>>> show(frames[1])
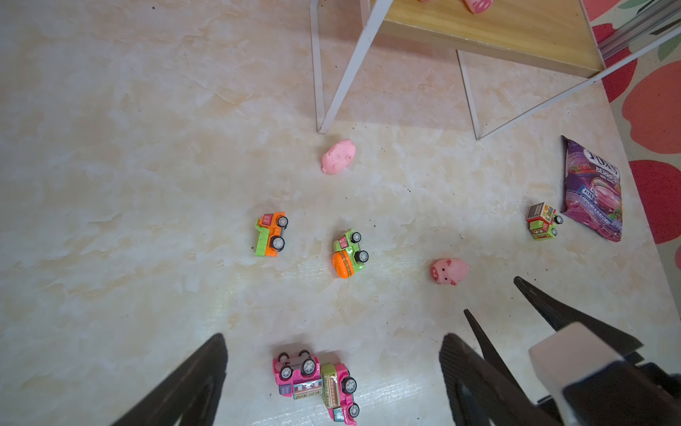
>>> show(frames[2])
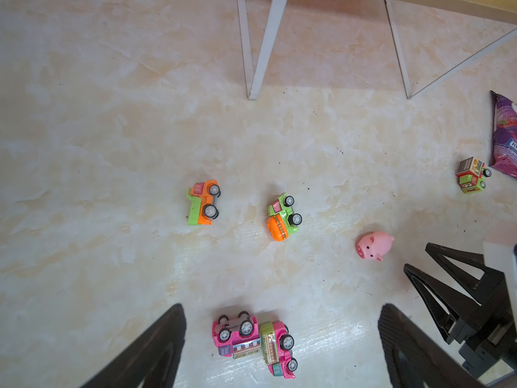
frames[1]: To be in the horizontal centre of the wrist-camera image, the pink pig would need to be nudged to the left.
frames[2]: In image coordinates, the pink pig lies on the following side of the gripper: right.
